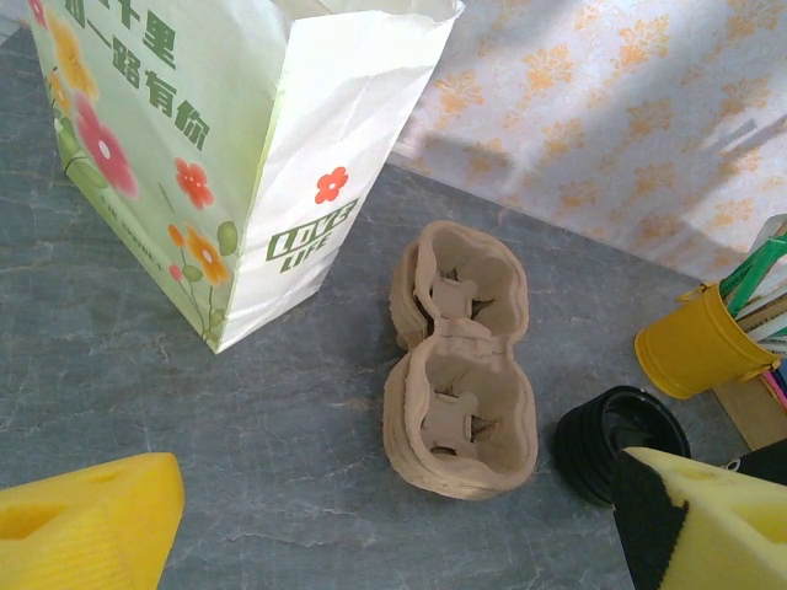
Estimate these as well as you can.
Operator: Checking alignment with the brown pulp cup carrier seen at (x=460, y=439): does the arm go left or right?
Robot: right
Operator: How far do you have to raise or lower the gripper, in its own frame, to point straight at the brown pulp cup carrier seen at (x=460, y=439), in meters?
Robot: 0.188 down
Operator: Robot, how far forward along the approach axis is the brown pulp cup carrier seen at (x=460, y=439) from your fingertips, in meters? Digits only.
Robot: 0.217
